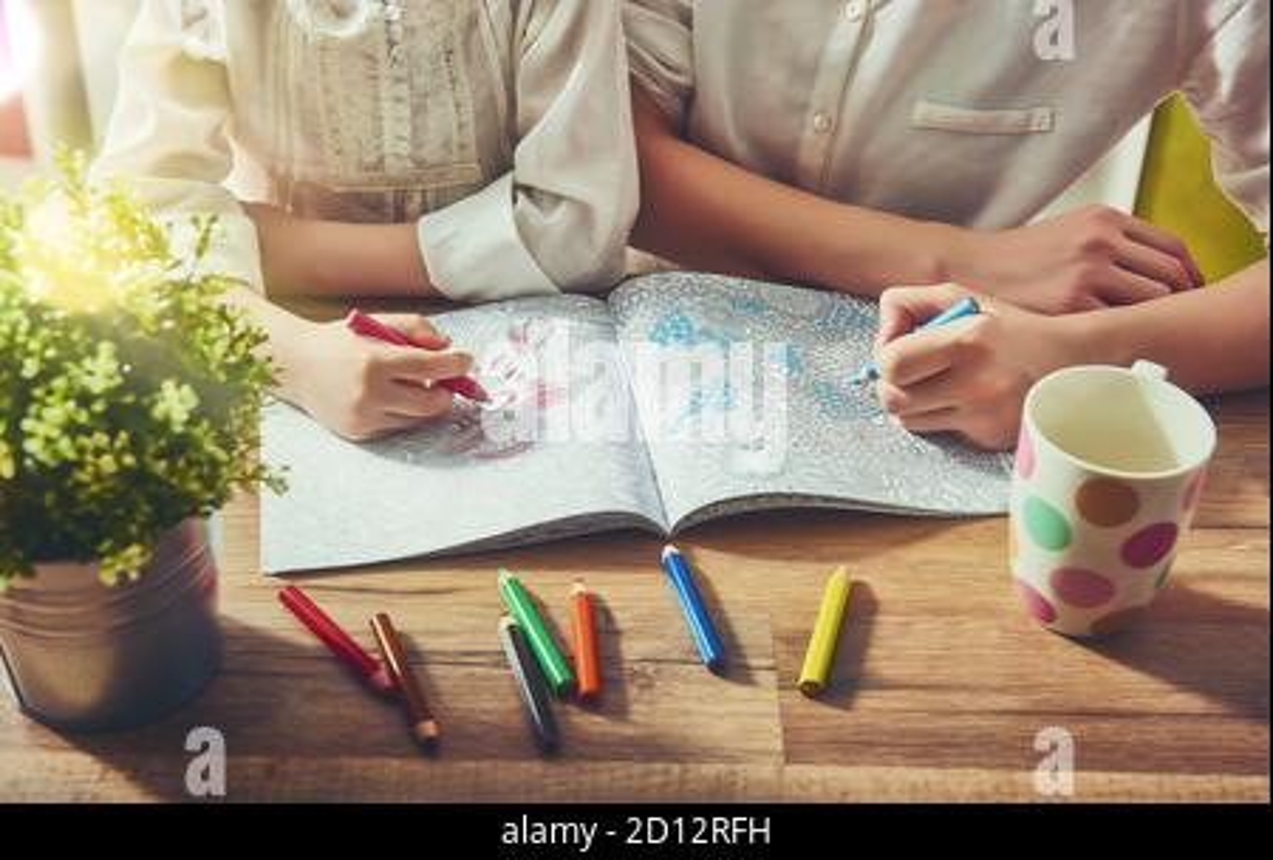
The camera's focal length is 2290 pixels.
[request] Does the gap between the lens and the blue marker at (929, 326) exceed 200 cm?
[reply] no
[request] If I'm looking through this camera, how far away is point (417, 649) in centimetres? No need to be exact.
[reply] 109 cm
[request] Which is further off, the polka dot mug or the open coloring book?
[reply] the open coloring book
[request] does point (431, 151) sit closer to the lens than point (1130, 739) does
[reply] no
